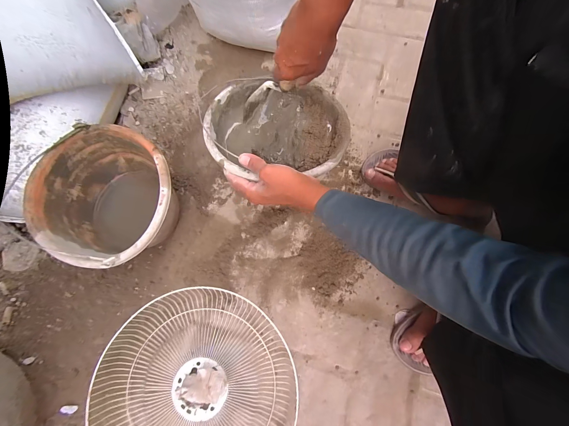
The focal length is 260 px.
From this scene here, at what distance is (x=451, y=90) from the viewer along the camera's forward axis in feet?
1.001

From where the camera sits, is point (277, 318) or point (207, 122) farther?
point (277, 318)

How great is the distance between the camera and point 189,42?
0.708 meters

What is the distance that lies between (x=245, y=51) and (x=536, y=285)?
0.751 metres

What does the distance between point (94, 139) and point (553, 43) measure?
631 millimetres

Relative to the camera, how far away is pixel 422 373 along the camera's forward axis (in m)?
0.484

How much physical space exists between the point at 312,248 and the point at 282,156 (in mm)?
206

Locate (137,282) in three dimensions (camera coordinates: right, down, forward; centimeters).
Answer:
(-30.7, 14.5, 54.6)

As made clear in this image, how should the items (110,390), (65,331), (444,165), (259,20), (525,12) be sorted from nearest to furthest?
(525,12) < (444,165) < (110,390) < (65,331) < (259,20)

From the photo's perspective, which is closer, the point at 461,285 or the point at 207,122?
the point at 461,285

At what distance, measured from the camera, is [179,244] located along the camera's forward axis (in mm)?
572

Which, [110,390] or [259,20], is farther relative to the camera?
[259,20]

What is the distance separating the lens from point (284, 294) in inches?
21.47

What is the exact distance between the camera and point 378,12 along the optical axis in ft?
2.448

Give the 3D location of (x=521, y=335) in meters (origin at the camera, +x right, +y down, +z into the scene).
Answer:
(0.194, 0.100, 0.214)

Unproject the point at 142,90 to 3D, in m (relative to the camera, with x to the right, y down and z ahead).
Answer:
(-0.353, -0.305, 0.652)

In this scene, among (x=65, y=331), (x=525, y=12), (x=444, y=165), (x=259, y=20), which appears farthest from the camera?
(x=259, y=20)

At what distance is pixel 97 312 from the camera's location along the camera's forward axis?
53.0 cm

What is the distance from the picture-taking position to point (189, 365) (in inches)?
19.22

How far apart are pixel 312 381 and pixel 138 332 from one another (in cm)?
34.2

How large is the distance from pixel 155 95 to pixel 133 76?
0.264ft

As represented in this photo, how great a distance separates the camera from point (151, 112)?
65.5 centimetres

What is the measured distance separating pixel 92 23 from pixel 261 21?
33.4 cm
